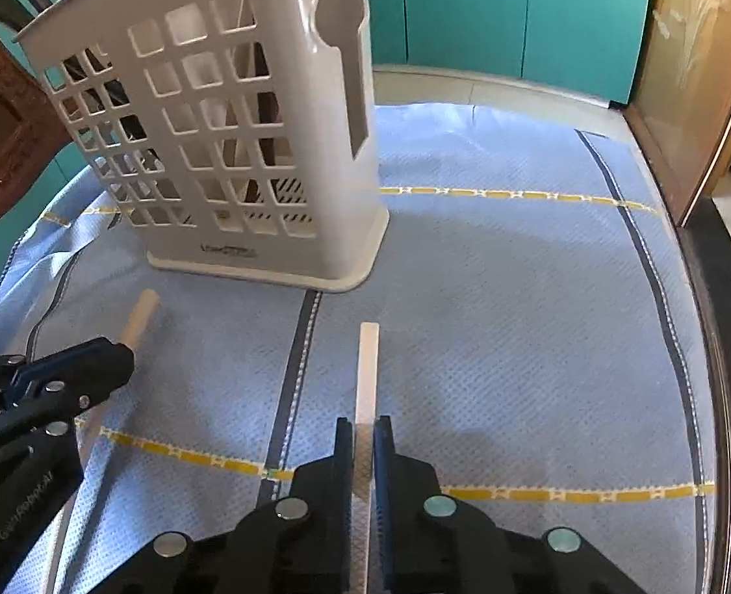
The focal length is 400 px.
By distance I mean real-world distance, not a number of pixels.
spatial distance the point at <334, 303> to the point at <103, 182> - 13.1cm
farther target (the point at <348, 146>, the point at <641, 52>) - The point at <641, 52>
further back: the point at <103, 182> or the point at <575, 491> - The point at <103, 182>
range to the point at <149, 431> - 14.4cm
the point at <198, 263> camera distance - 19.7cm
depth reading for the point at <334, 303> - 17.5cm
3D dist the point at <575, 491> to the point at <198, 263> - 19.9cm
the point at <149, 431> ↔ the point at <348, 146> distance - 13.9cm
